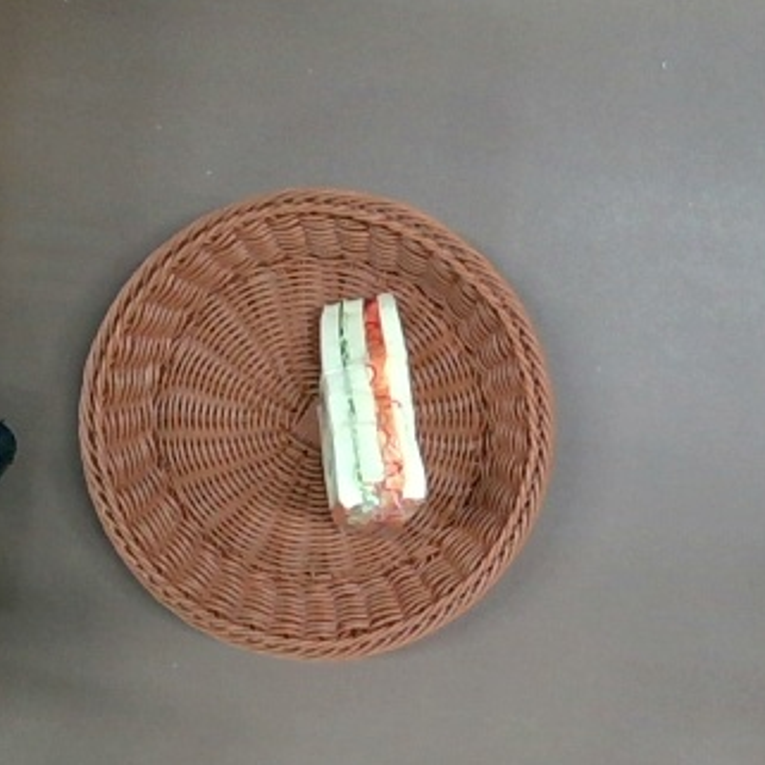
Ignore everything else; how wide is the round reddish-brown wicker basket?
I'd put it at 29.2 cm.

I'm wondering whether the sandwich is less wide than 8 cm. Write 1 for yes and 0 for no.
1

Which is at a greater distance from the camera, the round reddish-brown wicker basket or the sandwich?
That would be the round reddish-brown wicker basket.

